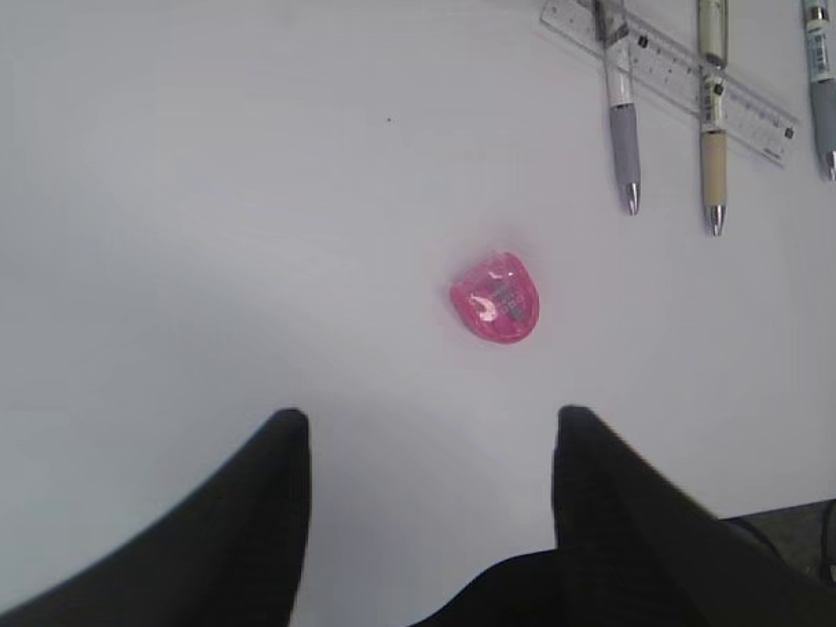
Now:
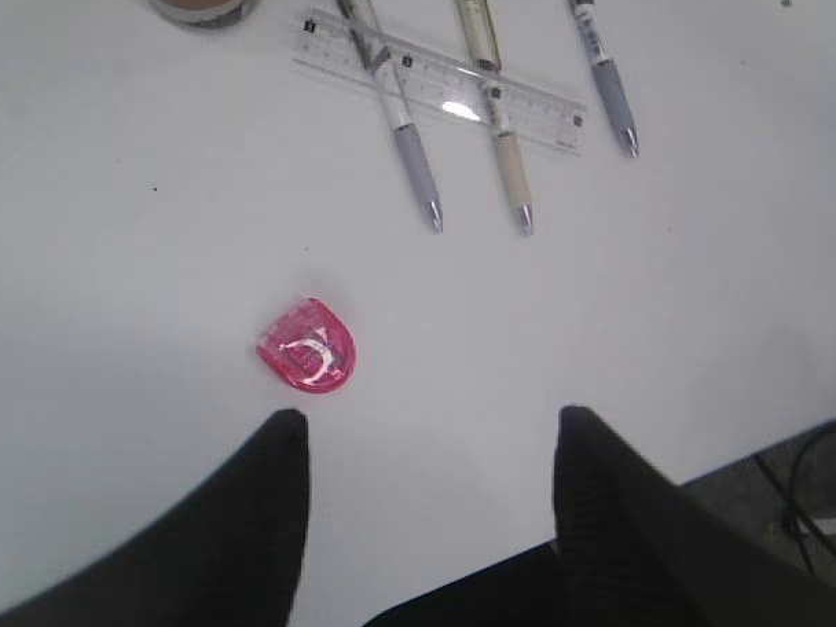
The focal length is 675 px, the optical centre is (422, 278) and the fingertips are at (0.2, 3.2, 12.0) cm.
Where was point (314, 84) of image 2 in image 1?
[551, 47]
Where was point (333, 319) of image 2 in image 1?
[524, 275]
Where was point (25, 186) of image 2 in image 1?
[284, 101]
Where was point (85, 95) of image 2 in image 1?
[350, 21]
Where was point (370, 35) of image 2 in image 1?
[614, 9]
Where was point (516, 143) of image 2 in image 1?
[725, 142]
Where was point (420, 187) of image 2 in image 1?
[624, 167]
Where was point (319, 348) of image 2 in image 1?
[507, 301]
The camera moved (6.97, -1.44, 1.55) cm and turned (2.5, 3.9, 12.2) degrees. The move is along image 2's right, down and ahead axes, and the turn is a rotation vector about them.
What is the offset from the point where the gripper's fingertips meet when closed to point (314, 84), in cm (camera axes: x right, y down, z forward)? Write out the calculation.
Same point in image 1: (551, 47)
Lens distortion: small
Corrected for the turn = (551, 47) rotated by (-2.5, -3.9, -12.2) degrees = (455, 64)
Disparity in x = 455 − 314 = 141 px
Pixels from centre = 455 − 422 = 33 px
Depth = (focal length × move right − pixels from centre × move ahead) / disparity = (675 × 6.97 − 33 × 1.55) / 141 = (4704.75 − 51.15) / 141 = 4653.6 / 141 = 33.0 cm
Right of the camera = (x − centre x) × depth / focal length = (314 − 422) × 33.0 / 675 = -5.3 cm
Down from the camera = (y − centre y) × depth / focal length = (84 − 278) × 33.0 / 675 = -9.5 cm
From the fingertips = (right, down, depth) − fingertips = (-5.3, -9.5, 33.0) − (0.2, 3.2, 12.0) = (-5.5, -12.7, 21.0) cm
Between the fingers? no
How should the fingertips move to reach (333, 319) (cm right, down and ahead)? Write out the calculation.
Same point in image 1: (524, 275)
Lens distortion: small
Corrected for the turn = (524, 275) rotated by (-2.5, -3.9, -12.2) degrees = (478, 288)
Disparity in x = 478 − 333 = 145 px
Pixels from centre = 478 − 422 = 56 px
Depth = (focal length × move right − pixels from centre × move ahead) / disparity = (675 × 6.97 − 56 × 1.55) / 145 = (4704.75 − 86.8) / 145 = 4617.95 / 145 = 31.8 cm
Right of the camera = (x − centre x) × depth / focal length = (333 − 422) × 31.8 / 675 = -4.2 cm
Down from the camera = (y − centre y) × depth / focal length = (319 − 278) × 31.8 / 675 = 1.9 cm
From the fingertips = (right, down, depth) − fingertips = (-4.2, 1.9, 31.8) − (0.2, 3.2, 12.0) = (-4.4, -1.3, 19.8) cm
Between the fingers? no
